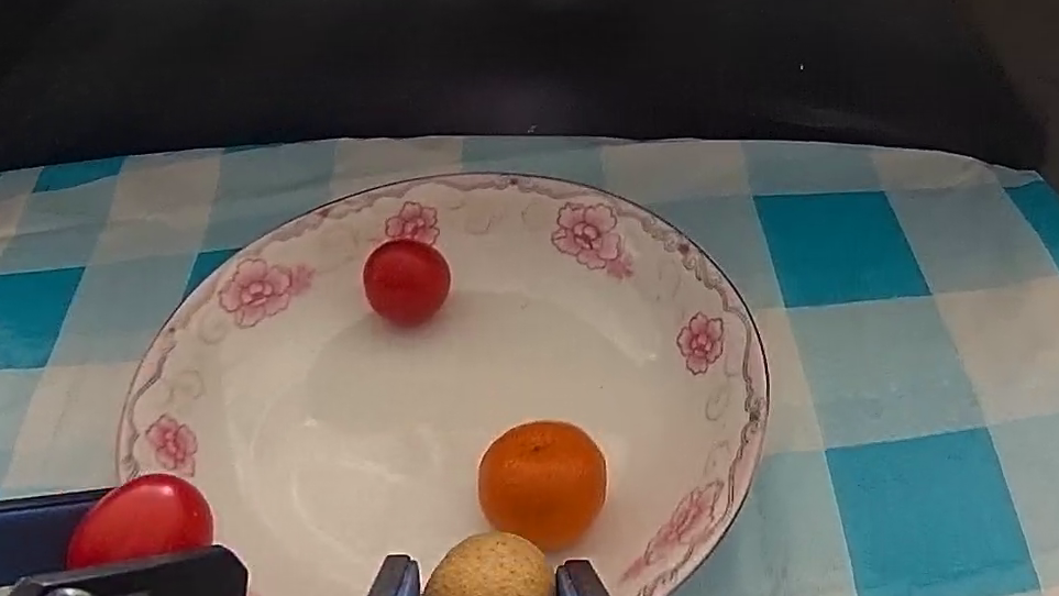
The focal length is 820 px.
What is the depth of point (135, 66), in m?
0.317
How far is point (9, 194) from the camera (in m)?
0.364
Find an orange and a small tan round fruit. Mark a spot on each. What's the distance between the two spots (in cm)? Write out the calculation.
Orange: pixel (544, 475), depth: about 19.8 cm
Small tan round fruit: pixel (489, 594), depth: about 12.8 cm
Offset in the image plane: about 1.8 cm
Depth offset = 19.8 - 12.8 = 7.0 cm
Total distance = sqrt(offset in the image plane^2 + depth offset^2) = sqrt(1.8^2 + 7.0^2) = 7.2 cm
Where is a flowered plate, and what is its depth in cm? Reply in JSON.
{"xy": [331, 436], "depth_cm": 24.7}
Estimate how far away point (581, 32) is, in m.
0.284
